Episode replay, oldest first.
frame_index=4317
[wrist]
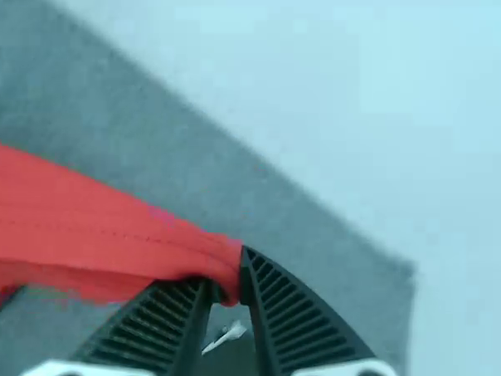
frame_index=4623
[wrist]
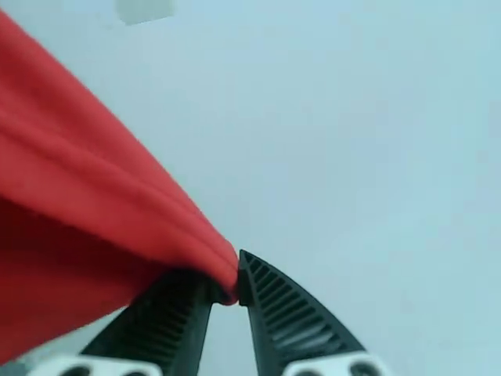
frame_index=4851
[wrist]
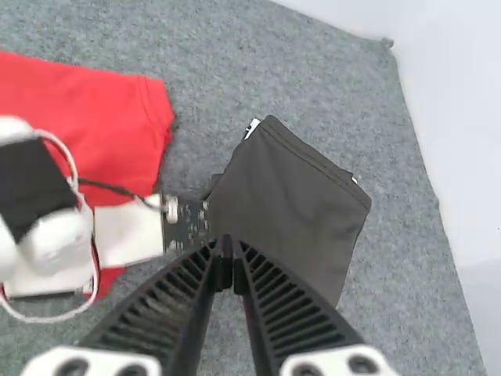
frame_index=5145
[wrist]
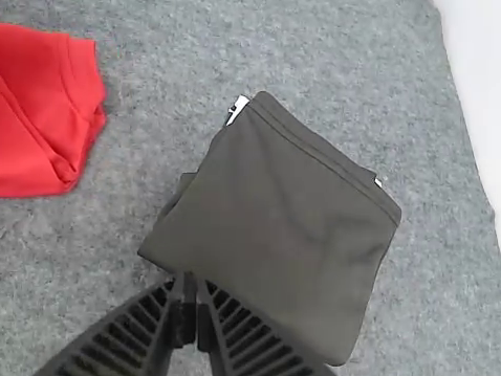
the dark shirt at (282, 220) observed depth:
34 centimetres.
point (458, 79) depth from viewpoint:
60 centimetres.
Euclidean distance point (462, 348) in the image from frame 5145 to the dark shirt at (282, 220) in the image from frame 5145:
23 centimetres.
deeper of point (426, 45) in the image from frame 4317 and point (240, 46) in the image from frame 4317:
Point (240, 46) in the image from frame 4317.
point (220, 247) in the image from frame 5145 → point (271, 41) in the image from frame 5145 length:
24 centimetres.
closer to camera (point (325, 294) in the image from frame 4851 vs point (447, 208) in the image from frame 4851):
Point (325, 294) in the image from frame 4851.
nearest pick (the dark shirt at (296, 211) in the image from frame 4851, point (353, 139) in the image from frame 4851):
The dark shirt at (296, 211) in the image from frame 4851.
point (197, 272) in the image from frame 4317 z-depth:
12 centimetres.
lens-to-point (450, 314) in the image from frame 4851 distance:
46 centimetres.
